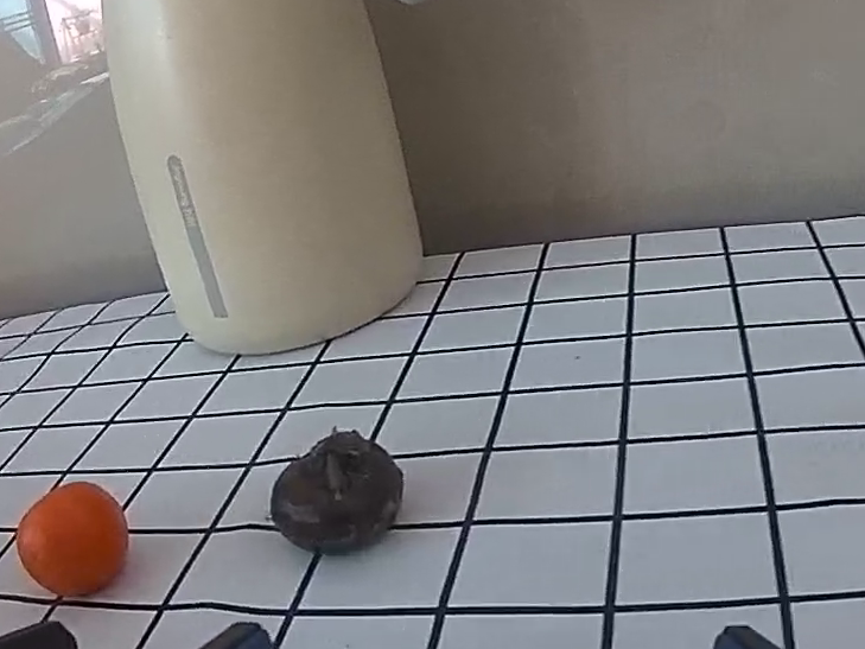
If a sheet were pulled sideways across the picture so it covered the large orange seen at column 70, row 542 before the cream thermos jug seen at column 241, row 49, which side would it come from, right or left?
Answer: left
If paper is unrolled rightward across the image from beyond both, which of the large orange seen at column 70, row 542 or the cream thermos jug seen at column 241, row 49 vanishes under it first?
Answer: the large orange
